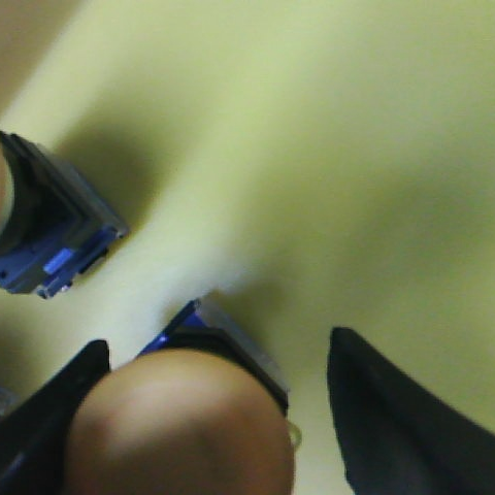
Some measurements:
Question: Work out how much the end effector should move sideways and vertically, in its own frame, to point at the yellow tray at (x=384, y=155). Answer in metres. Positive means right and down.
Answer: 0.049, -0.039

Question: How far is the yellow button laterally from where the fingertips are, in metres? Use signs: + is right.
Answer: -0.008

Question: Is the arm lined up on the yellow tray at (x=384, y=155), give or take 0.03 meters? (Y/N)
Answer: N.

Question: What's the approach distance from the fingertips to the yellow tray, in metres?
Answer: 0.059

